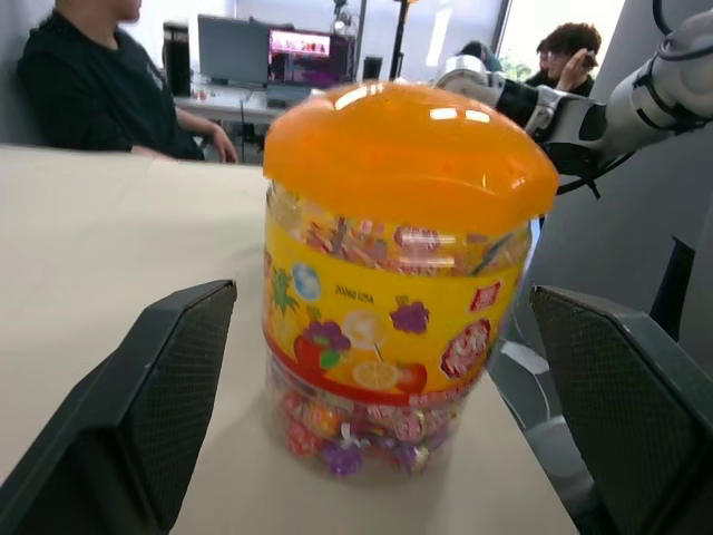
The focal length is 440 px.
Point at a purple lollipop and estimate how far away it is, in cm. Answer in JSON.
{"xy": [342, 461], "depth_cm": 25.6}
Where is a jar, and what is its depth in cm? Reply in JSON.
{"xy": [407, 192], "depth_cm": 16.5}
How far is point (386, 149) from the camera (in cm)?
17.2
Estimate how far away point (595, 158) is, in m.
0.440
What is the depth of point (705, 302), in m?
0.295
